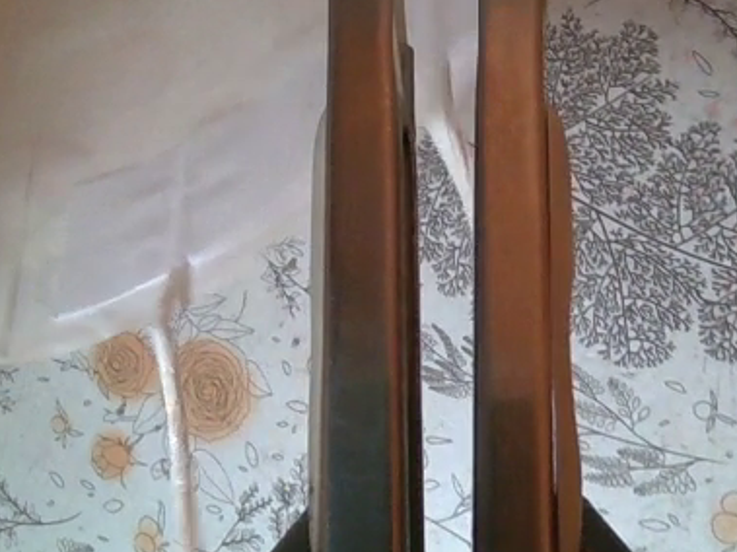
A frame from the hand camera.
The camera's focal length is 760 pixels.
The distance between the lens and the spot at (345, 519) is 7.7 cm.
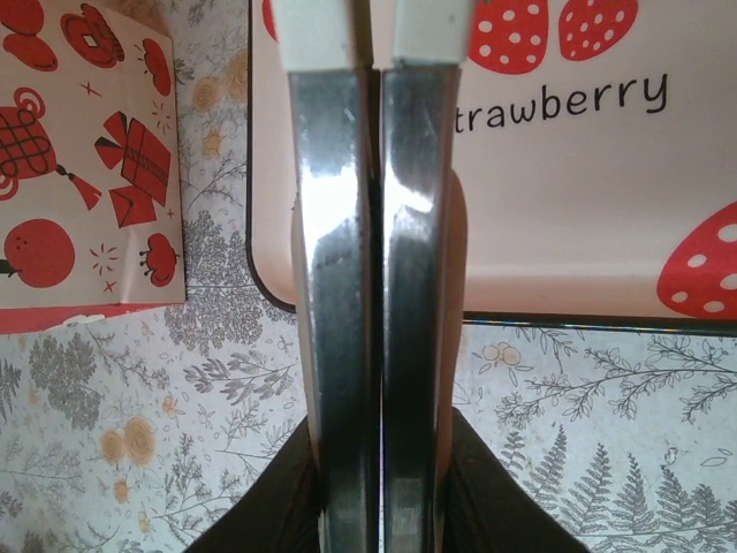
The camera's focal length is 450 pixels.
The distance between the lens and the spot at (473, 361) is 23.5 cm.
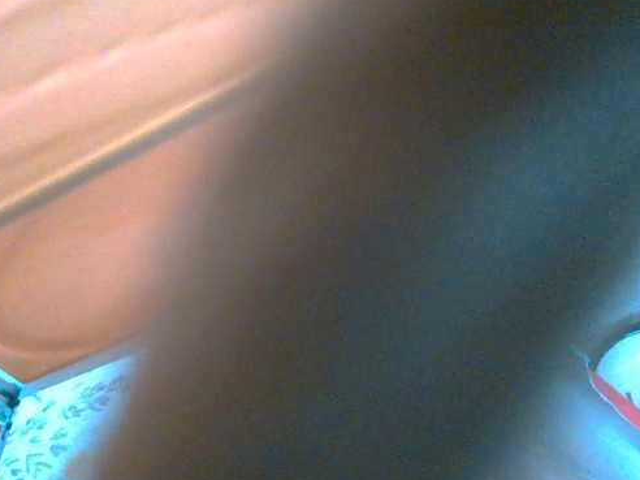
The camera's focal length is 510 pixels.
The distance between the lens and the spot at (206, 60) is 39.8 cm.
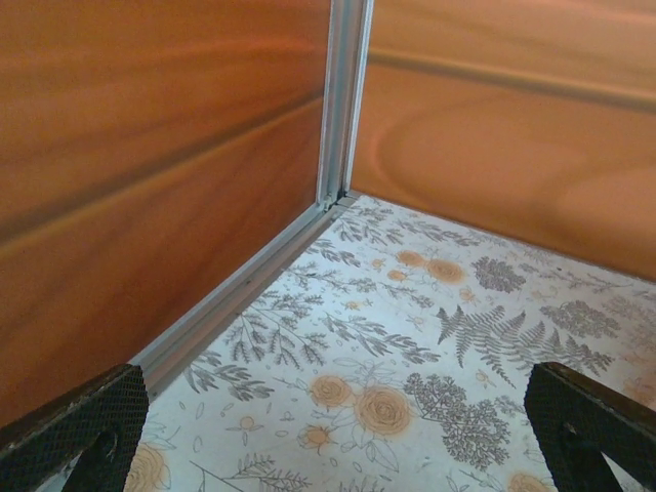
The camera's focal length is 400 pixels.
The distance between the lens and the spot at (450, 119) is 51.4 cm.
